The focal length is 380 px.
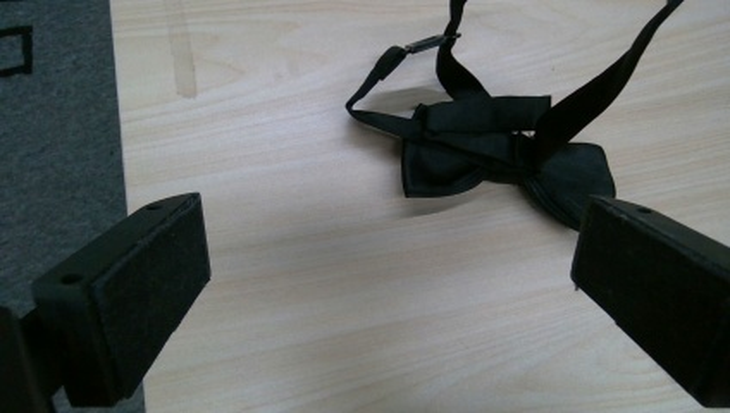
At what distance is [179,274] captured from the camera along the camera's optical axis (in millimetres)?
80

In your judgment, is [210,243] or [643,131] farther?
[643,131]

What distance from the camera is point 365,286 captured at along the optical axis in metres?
0.168

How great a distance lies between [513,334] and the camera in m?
0.168

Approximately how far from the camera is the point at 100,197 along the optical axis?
33.06 inches

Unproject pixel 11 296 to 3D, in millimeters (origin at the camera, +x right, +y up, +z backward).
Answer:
(-760, -193, -797)

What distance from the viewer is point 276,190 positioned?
174 millimetres

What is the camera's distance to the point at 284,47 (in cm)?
18.7

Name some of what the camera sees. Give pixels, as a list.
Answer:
- bow tie (503, 159)

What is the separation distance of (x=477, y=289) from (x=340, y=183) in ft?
0.263

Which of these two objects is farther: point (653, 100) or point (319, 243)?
point (653, 100)

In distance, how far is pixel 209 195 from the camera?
0.171 meters

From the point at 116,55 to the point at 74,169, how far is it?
2.826 ft

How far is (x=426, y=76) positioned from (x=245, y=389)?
16.8 centimetres

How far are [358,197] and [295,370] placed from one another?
81mm

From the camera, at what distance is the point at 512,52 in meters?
0.195

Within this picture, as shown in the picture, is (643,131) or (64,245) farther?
(64,245)

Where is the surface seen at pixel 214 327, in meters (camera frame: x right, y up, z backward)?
(-0.065, -0.052, -0.161)
